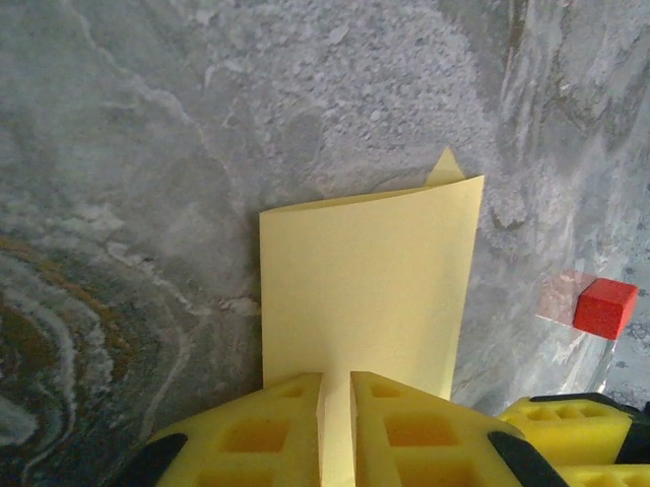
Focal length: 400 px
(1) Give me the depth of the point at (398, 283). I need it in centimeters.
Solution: 11.7cm
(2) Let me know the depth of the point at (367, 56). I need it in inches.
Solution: 3.5in
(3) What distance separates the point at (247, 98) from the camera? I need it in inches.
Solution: 2.8in
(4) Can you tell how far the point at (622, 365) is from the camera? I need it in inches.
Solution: 22.4in
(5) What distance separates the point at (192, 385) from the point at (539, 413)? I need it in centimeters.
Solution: 16.3cm
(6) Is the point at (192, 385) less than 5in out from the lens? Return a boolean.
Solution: true
